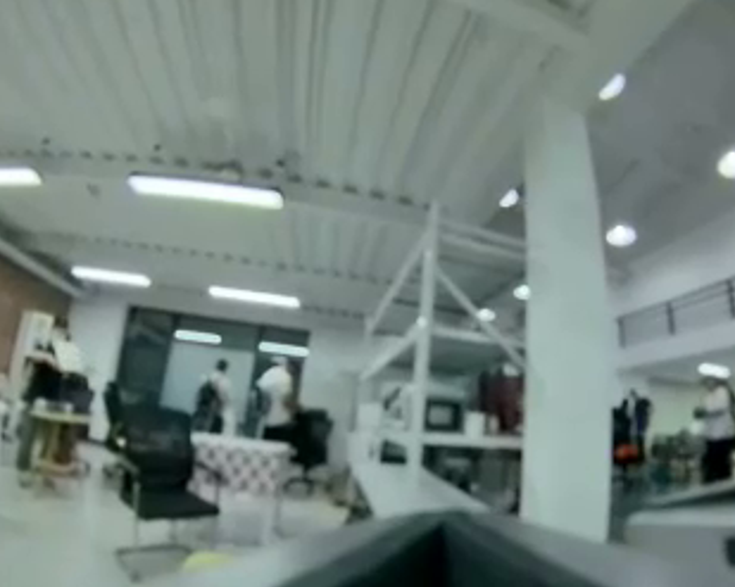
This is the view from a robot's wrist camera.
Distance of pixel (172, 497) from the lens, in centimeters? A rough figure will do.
It's 187 cm away.
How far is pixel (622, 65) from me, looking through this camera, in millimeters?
Maybe 1264 mm.
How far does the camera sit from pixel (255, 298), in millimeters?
Around 4991 mm.
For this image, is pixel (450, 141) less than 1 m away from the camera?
no
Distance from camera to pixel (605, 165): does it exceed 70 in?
yes
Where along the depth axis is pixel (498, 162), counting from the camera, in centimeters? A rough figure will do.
It's 216 cm away.
